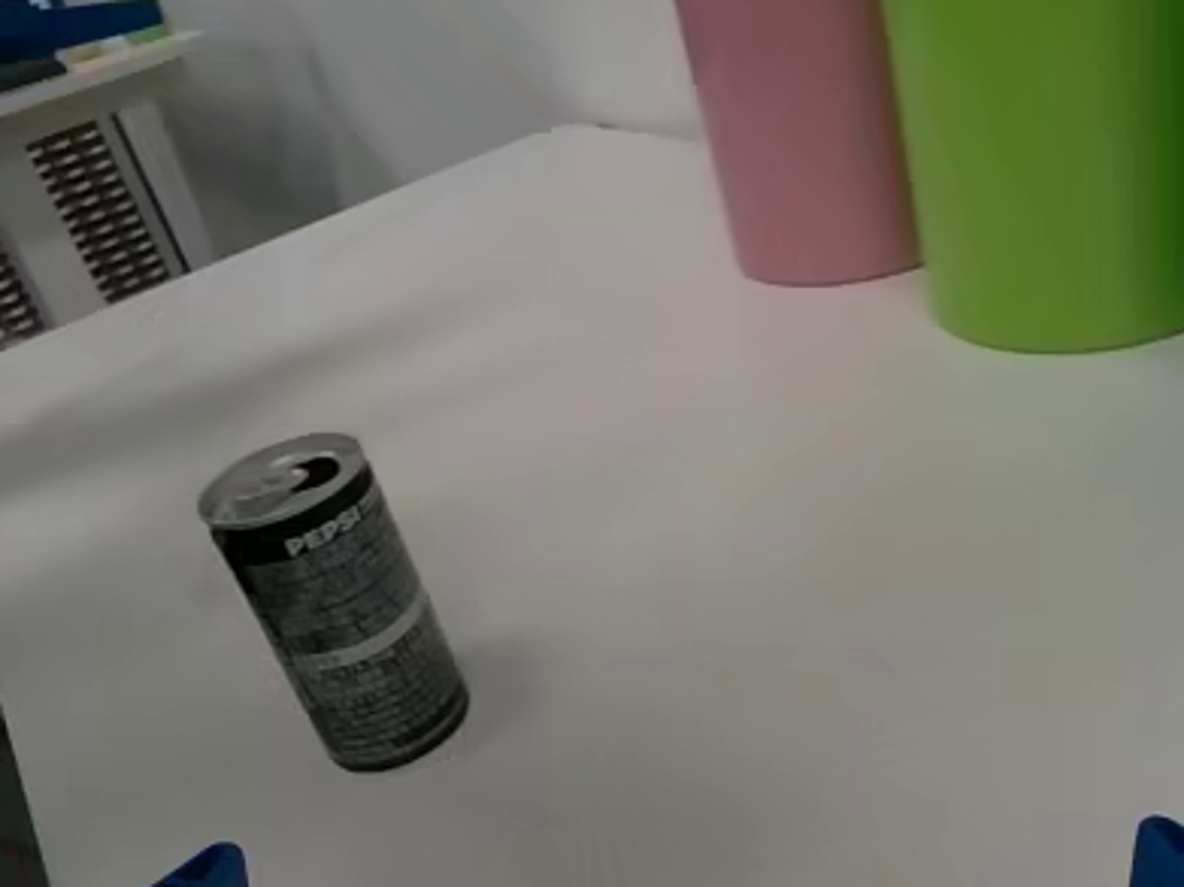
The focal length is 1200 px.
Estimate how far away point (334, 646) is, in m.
0.364
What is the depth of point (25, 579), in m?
0.582
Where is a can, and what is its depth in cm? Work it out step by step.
Position in the image: (340, 600)
Edges: (265, 449), (419, 758)
Size in pixels = sqrt((419 - 265)^2 + (758 - 449)^2) = 345 px
True size: about 11.2 cm
Depth = focal length * true size / size in pixels = 1200 * 11.2 / 345 = 39.0 cm
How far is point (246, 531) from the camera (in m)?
0.341
